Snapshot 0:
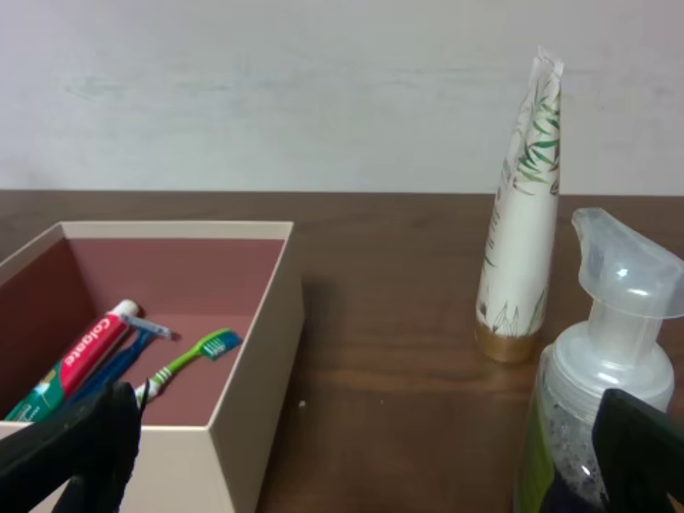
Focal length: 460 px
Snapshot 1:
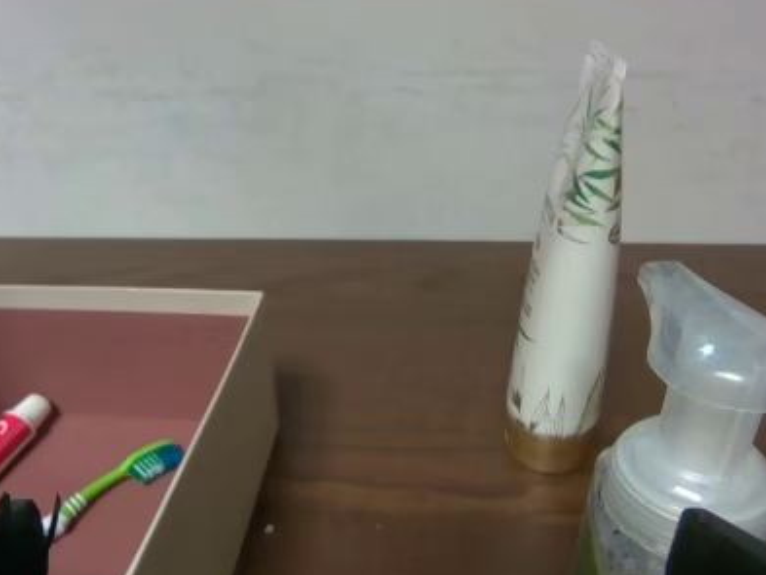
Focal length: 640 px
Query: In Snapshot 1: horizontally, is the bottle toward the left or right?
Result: right
